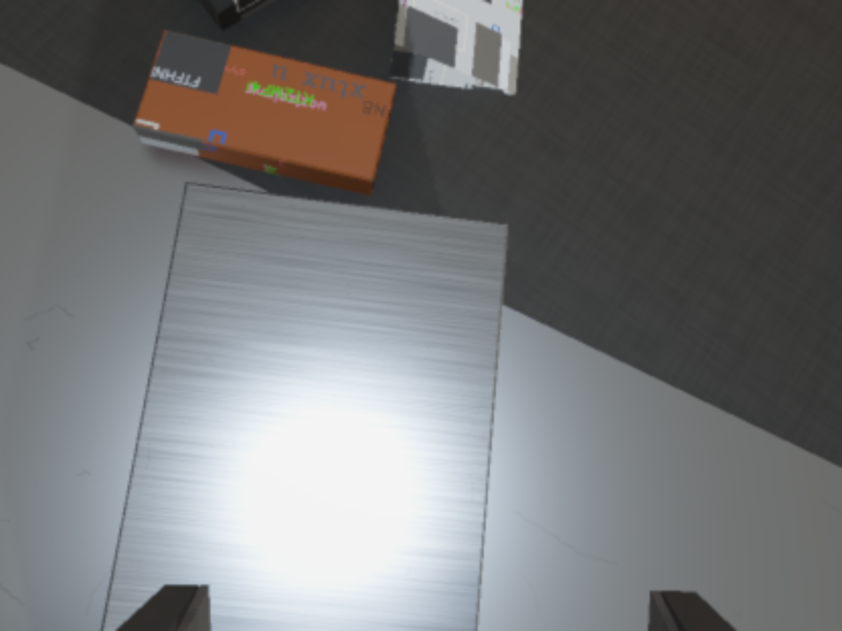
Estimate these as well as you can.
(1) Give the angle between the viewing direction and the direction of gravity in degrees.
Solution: ~11°.
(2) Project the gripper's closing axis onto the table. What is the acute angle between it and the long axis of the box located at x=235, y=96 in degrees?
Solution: ~11°.
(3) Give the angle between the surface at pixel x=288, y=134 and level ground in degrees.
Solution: ~0°.
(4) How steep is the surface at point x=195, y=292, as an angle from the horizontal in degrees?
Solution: ~0°.
